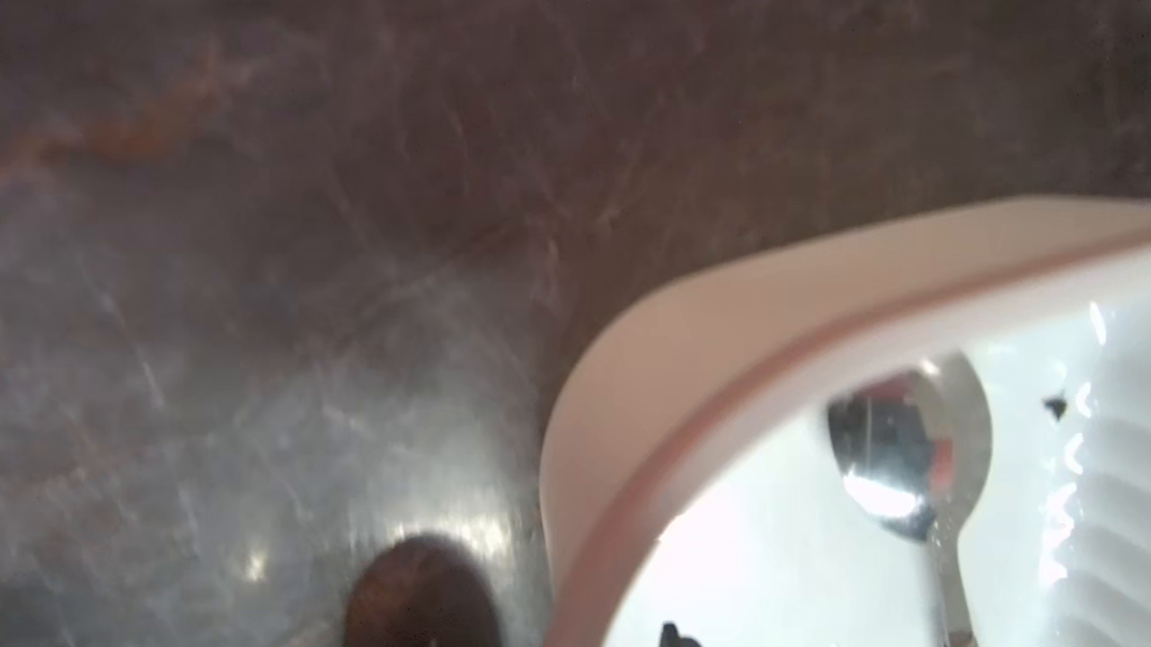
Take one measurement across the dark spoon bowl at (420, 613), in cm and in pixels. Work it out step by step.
Actual span ≈ 3.6 cm
Edges: (342, 625), (499, 613)
Apparent span = √((499 − 342)² + (625 − 613)²) = 157 px
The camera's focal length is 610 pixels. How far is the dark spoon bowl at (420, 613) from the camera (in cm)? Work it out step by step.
Distance = focal length × actual span / apparent span = 610 × 3.6 / 157 = 14.0 cm
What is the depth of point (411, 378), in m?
0.124
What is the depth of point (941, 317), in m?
0.063
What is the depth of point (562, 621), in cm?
6.8
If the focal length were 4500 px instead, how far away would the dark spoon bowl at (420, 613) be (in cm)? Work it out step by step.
Distance = focal length × actual span / apparent span = 4500 × 3.6 / 157 = 103.2 cm
